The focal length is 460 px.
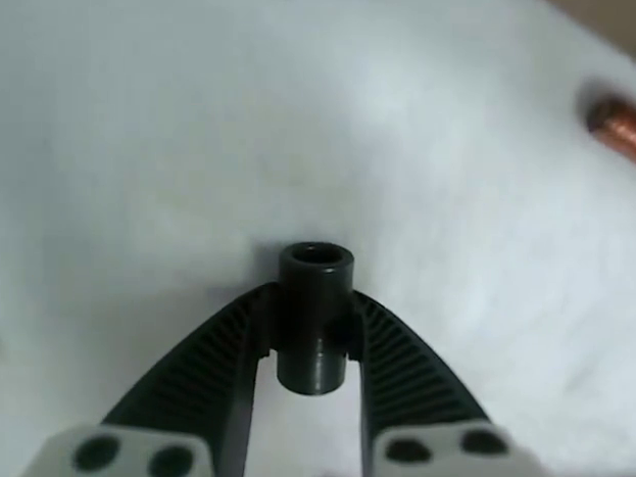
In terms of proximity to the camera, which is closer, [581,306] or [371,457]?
[371,457]

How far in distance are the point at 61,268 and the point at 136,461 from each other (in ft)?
0.302

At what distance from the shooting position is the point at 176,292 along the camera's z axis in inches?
5.73

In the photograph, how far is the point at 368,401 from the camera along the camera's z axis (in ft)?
0.288

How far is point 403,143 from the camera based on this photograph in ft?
0.407

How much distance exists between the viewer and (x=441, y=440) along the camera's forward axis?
7.3 cm

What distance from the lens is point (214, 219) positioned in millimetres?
136

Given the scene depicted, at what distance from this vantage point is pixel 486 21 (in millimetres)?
112

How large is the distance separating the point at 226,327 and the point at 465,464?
6.2 centimetres

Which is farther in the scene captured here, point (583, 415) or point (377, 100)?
point (583, 415)

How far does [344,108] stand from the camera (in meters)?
0.122

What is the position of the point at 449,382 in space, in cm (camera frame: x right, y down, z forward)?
(2.6, 2.8, 9.1)

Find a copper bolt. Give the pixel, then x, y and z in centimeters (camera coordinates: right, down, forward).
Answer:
(618, 127), at (7.4, -2.7, 11.1)

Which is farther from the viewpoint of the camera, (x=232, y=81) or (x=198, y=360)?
(x=232, y=81)

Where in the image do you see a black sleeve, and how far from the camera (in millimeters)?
(316, 322), 119 millimeters

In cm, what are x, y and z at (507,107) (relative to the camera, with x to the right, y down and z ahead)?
(4.9, -3.4, 11.9)

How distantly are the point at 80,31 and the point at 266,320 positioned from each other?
0.089 metres

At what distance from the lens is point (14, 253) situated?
0.144 meters

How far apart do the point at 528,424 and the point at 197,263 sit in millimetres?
121
